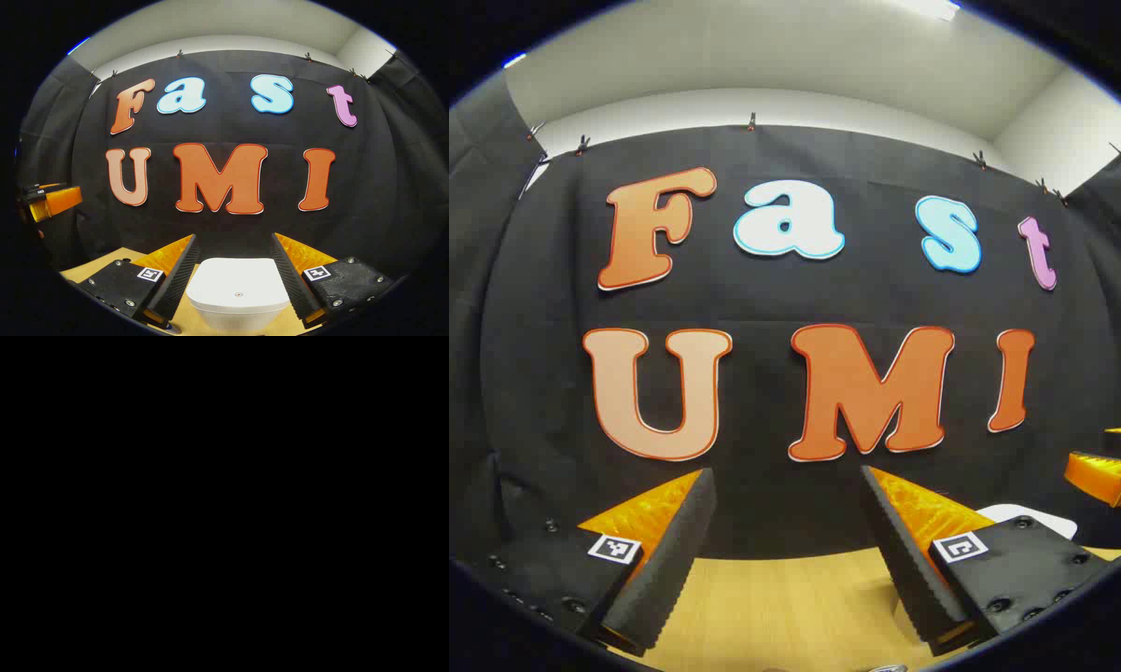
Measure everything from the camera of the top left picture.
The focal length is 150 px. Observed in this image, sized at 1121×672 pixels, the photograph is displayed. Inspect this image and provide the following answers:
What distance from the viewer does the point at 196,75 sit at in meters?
0.529

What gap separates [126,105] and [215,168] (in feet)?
1.843

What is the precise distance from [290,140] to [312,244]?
577 millimetres

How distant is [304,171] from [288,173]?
6.6 centimetres

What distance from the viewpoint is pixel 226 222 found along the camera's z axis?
543 millimetres

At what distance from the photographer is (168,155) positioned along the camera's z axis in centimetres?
52.9

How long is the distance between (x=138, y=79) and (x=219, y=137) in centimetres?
60.8

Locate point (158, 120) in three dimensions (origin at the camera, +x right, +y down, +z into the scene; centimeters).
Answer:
(-26.7, -21.7, 53.3)

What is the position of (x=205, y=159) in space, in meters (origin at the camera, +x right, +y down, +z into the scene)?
(-0.066, -0.036, 0.514)

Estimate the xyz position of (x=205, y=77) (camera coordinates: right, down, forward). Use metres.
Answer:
(-0.087, -0.438, 0.526)

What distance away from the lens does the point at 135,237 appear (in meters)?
0.597

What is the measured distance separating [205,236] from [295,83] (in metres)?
0.841

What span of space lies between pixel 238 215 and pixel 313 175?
339 mm

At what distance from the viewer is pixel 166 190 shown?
21.45 inches

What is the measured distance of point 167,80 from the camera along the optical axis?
0.539m

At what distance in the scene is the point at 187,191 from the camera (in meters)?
0.532

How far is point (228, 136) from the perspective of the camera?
515mm

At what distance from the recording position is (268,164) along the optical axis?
0.510 metres
